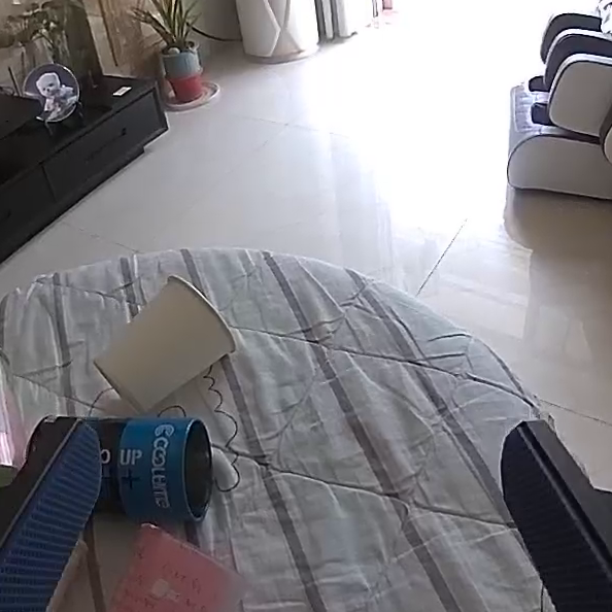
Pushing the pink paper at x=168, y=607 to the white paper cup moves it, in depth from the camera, farther
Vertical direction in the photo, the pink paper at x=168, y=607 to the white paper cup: up.
